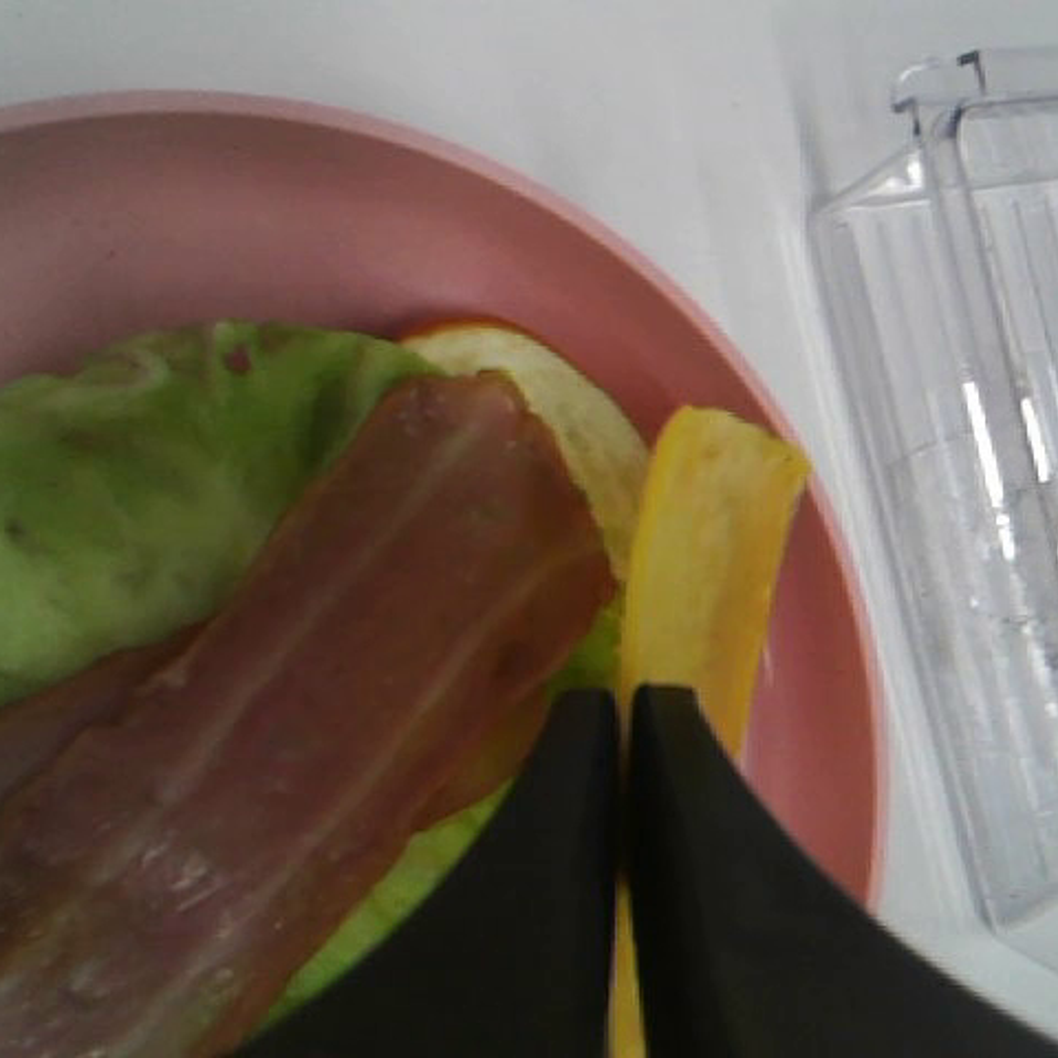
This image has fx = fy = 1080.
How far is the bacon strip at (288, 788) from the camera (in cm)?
15.4
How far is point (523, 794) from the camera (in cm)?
9.3
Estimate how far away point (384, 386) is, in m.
0.169
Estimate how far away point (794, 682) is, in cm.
21.5
